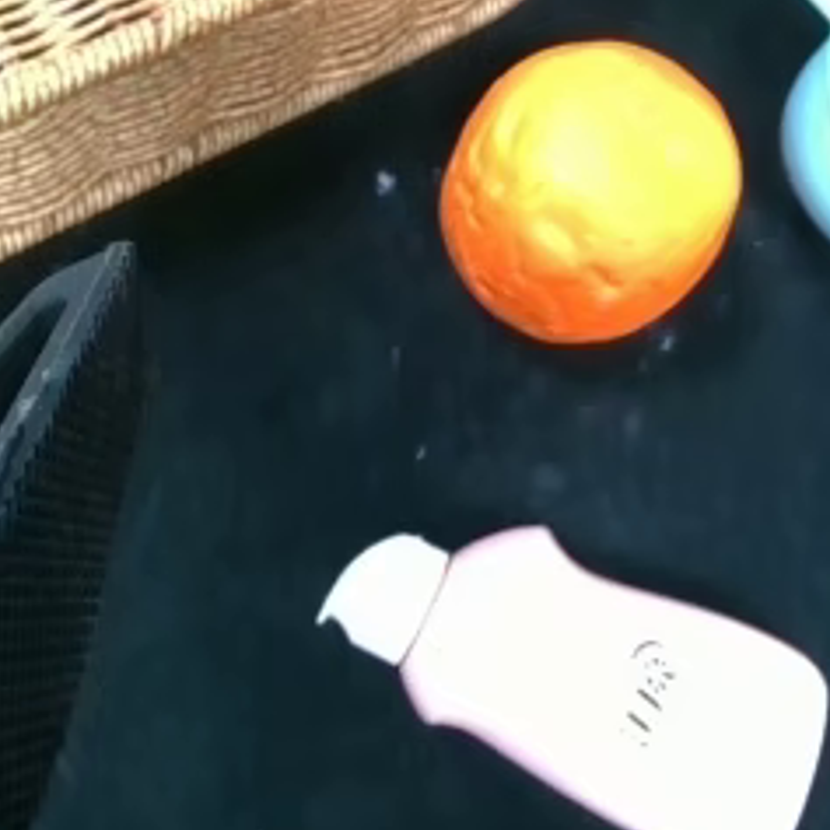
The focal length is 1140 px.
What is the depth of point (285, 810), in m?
0.256
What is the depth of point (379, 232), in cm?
31.5
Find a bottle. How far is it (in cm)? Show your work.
Position in the image: (632, 695)
Edge pixels: (354, 563), (808, 790)
Size in the image = sqrt((808 - 354)**2 + (790 - 563)**2) = 508 px
Actual size ~ 11.4 cm
Depth = focal length * actual size / size in the image = 1140 * 11.4 / 508 = 25.6 cm
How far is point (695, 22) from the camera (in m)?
0.363
